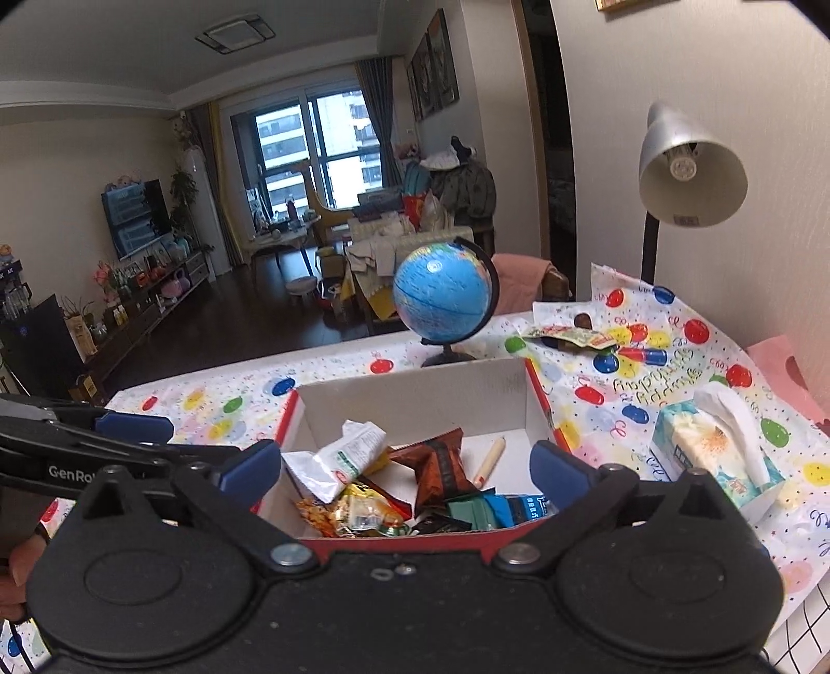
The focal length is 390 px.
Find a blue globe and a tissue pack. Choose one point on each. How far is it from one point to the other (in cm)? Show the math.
Blue globe: at (442, 291), depth ≈ 48.4 cm
Tissue pack: at (690, 436), depth ≈ 31.1 cm
Gap across the image ≈ 29.4 cm
Depth gap = 48.4 - 31.1 = 17.3 cm
Straight-line distance = √(gap across the image² + depth gap²) = √(29.4² + 17.3²) = 34.1 cm
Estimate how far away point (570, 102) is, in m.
0.92
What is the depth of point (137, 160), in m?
3.04
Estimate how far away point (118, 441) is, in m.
0.12
